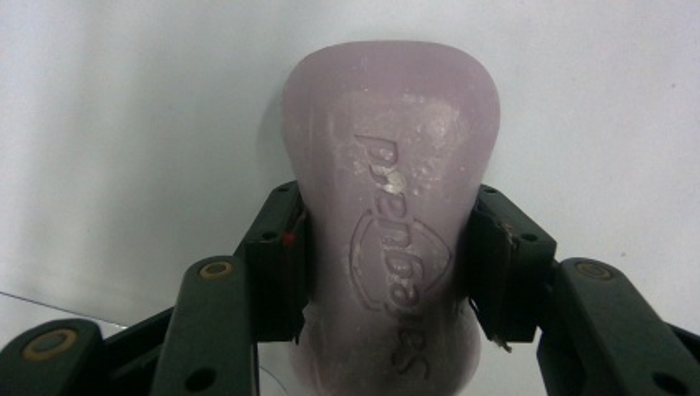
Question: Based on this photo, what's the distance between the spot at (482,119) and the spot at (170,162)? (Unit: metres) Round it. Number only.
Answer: 0.09

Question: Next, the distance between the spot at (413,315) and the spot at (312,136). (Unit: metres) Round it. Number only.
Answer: 0.04

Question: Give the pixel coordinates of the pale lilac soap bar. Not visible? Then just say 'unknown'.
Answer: (393,215)

